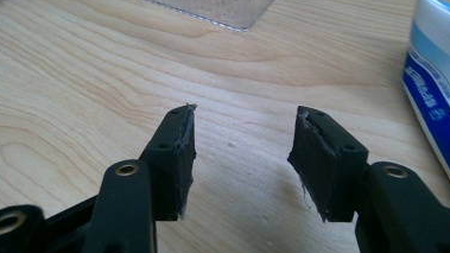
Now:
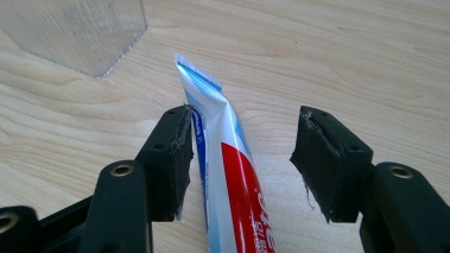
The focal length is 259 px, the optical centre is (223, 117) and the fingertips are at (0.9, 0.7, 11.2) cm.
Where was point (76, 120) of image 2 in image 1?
[223, 80]
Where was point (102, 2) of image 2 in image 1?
out of view
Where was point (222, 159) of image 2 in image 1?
out of view
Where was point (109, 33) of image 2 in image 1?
out of view
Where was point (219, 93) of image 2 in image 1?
out of view
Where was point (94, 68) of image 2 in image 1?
[233, 20]
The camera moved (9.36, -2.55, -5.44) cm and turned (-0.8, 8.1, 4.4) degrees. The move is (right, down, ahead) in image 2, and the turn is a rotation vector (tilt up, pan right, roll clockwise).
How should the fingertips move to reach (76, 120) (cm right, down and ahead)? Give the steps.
Same point in image 1: (223, 80)
Lens distortion: small
Corrected for the turn = (223, 80) rotated by (0.8, -8.1, -4.4) degrees = (183, 77)
Parallax in x = 183 − 76 = 107 px
Pixels from centre = 183 − 223 = -40 px
Depth = (focal length × move right − pixels from centre × move ahead) ÷ parallax = (259 × 9.36 − (-40) × (-5.44)) ÷ 107 = (2424.24 − 217.6) ÷ 107 = 2206.64 ÷ 107 = 20.6 cm
Right of the camera = (x − centre x) × depth ÷ focal length = (76 − 223) × 20.6 ÷ 259 = -11.7 cm
Down from the camera = (y − centre y) × depth ÷ focal length = (120 − 117) × 20.6 ÷ 259 = 0.2 cm
Offset = (right, down, depth) − fingertips = (-11.7, 0.2, 20.6) − (0.9, 0.7, 11.2) = (-12.6, -0.5, 9.4) cm
Between the fingers? no
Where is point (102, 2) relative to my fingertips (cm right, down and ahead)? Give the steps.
Same point in image 1: out of view, so can't triangulate
Depth ≈ 19.2 cm
Right of the camera ≈ -9.1 cm
Down from the camera ≈ -8.6 cm
Offset = (right, down, depth) − fingertips = (-9.1, -8.6, 19.2) − (0.9, 0.7, 11.2) = (-10.0, -9.3, 8.0) cm
Between the fingers? no
